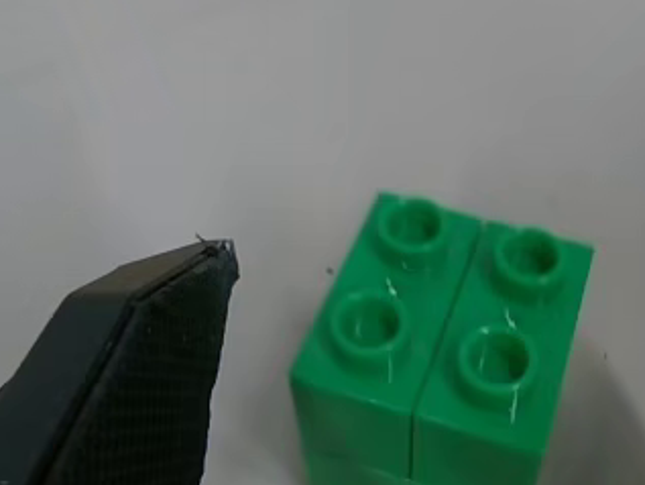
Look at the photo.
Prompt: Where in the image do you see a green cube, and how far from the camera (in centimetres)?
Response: (x=438, y=373), 9.8 centimetres

